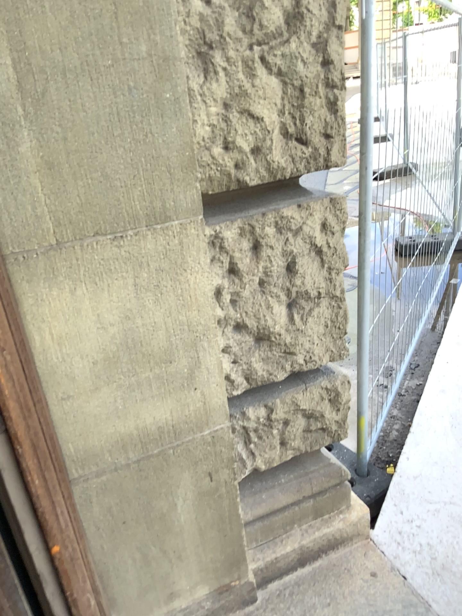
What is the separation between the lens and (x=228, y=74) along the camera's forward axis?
998mm

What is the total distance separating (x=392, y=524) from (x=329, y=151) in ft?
4.07

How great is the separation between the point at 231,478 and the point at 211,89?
2.98 feet

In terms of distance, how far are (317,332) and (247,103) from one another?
23.3 inches

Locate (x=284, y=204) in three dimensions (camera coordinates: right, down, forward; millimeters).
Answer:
(121, -236, 1180)

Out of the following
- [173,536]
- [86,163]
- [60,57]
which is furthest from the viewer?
[173,536]

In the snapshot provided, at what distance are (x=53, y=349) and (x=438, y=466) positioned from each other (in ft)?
5.18

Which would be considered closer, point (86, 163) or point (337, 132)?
point (86, 163)

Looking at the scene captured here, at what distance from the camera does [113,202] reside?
0.93 m

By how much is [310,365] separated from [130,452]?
20.4 inches

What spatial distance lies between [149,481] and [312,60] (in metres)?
1.00

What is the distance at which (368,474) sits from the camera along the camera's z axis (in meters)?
2.13

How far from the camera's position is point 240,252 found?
1157 millimetres

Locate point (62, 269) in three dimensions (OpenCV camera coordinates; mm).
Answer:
(-312, -68, 937)

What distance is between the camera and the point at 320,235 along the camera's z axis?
1.23 m

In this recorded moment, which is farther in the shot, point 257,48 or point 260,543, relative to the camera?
point 260,543

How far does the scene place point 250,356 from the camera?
1261 mm

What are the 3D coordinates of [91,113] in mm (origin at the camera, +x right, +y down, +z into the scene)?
(-239, -329, 867)

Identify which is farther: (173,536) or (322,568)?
(322,568)

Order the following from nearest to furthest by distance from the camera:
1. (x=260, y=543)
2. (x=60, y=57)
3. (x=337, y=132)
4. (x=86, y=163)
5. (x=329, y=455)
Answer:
1. (x=60, y=57)
2. (x=86, y=163)
3. (x=337, y=132)
4. (x=260, y=543)
5. (x=329, y=455)

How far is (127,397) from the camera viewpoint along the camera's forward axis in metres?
1.08

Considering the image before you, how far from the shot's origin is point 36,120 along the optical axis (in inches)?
32.9

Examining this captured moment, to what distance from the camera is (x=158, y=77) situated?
891 millimetres
